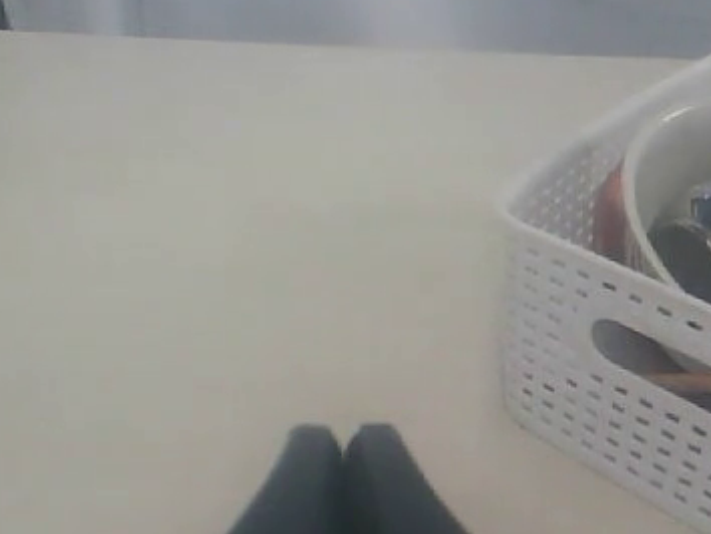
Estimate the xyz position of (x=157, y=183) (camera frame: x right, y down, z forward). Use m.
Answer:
(-0.114, -0.048, 0.567)

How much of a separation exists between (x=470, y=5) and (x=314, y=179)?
1.396 ft

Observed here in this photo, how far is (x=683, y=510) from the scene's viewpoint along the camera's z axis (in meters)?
0.340

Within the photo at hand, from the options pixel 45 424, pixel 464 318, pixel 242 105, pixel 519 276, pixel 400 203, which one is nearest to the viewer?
pixel 519 276

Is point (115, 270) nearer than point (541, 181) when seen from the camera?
No

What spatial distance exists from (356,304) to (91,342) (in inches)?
4.83

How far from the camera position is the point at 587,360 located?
33.1 cm

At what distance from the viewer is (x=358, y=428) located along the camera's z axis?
39.7cm

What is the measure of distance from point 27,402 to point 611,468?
0.766ft

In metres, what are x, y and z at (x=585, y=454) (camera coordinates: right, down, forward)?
(0.083, 0.068, 0.360)

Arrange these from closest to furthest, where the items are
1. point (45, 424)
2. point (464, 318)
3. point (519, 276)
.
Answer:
point (519, 276) → point (45, 424) → point (464, 318)

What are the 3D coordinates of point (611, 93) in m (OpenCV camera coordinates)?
(0.177, -0.120, 0.682)

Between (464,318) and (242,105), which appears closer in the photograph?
(464,318)

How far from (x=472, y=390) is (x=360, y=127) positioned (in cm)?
26.4

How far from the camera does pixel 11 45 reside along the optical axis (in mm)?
742

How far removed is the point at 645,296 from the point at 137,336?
23.9 centimetres

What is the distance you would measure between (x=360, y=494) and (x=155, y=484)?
11.46 inches

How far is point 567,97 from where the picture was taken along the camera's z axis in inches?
26.68

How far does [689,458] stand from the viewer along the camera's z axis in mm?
322

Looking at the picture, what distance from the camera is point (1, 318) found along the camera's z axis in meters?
0.457

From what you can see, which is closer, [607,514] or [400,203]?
[607,514]

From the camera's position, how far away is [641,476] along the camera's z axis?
344 millimetres

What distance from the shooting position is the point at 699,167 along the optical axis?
37.0 centimetres
